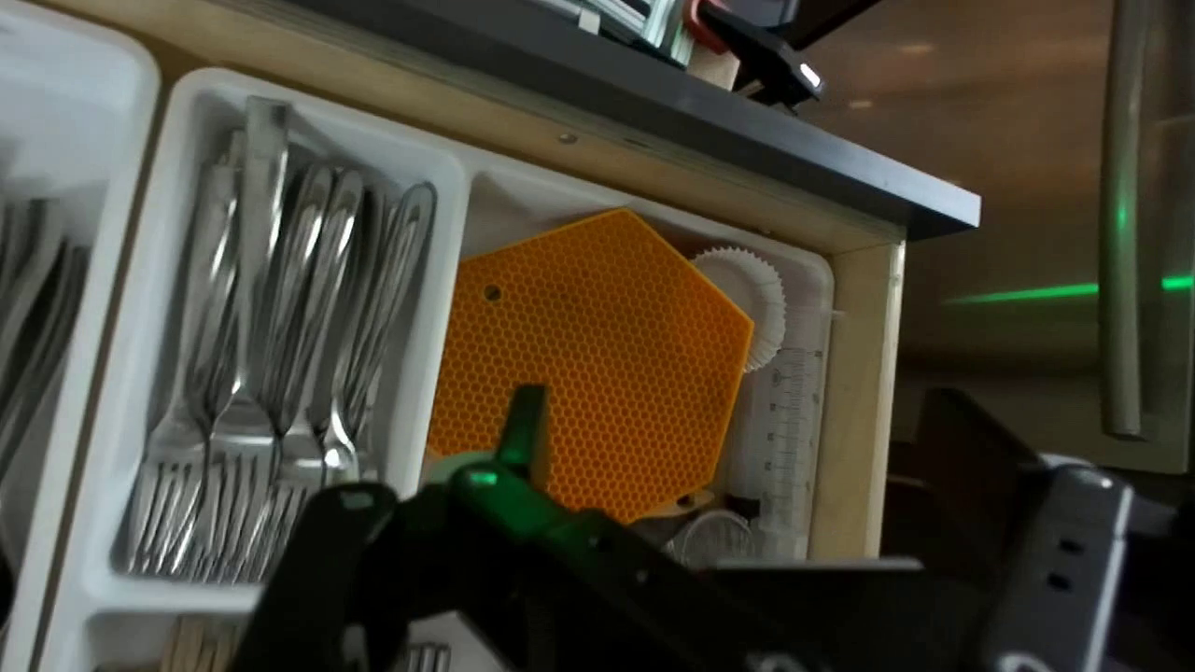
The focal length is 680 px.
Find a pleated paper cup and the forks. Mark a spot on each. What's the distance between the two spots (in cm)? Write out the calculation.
Pleated paper cup: pixel (765, 303), depth: about 40.6 cm
Forks: pixel (245, 430), depth: about 30.0 cm
Difference across the image: about 26.0 cm
Depth difference = 40.6 - 30.0 = 10.6 cm
Total distance = sqrt(difference across the image^2 + depth difference^2) = sqrt(26.0^2 + 10.6^2) = 28.1 cm
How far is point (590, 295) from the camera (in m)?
0.375
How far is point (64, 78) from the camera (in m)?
0.284
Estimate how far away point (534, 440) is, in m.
0.131
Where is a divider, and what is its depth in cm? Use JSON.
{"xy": [439, 308], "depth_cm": 32.6}
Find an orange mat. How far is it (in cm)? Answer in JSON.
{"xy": [597, 364], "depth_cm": 37.6}
